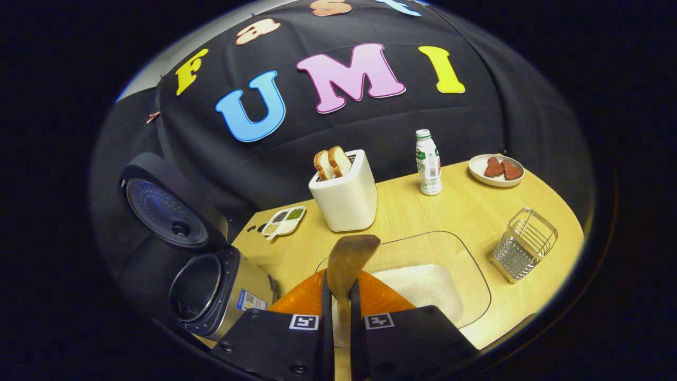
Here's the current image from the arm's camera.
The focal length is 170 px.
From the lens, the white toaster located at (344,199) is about 38 cm away.
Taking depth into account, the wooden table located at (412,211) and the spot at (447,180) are 21 cm apart.
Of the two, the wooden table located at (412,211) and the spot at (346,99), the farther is the spot at (346,99).
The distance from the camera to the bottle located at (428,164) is 40 cm.
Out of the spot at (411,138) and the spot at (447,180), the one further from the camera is the spot at (411,138).
